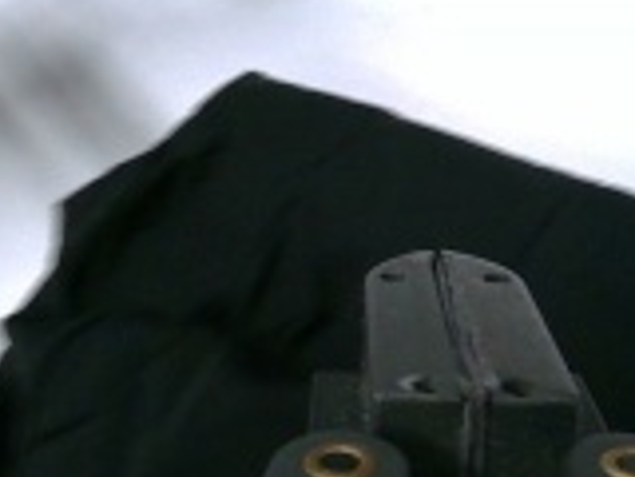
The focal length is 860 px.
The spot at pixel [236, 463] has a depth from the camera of 18.8 centimetres.
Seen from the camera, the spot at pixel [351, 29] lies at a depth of 27.0 centimetres.
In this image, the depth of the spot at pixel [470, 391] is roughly 7.9 centimetres.
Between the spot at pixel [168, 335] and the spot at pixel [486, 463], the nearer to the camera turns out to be the spot at pixel [486, 463].
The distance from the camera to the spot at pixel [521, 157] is 20.8 centimetres.
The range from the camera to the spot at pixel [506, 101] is 22.7 centimetres.
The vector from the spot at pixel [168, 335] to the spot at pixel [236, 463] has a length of 4.2 centimetres.
